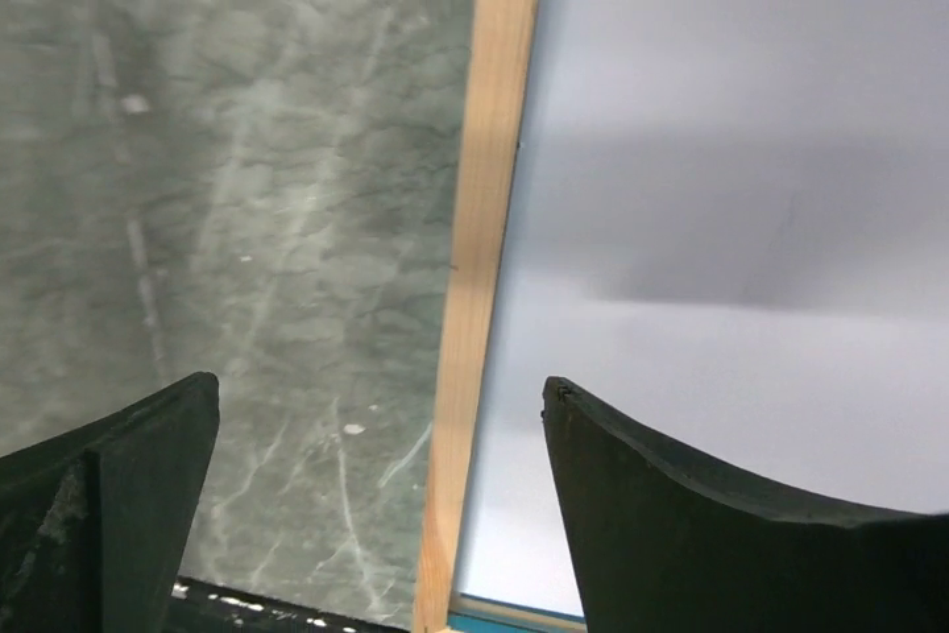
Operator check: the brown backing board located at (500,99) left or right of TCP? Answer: Right, that's it.
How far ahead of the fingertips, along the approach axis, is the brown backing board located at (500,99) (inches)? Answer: Around 2.5 in to go.
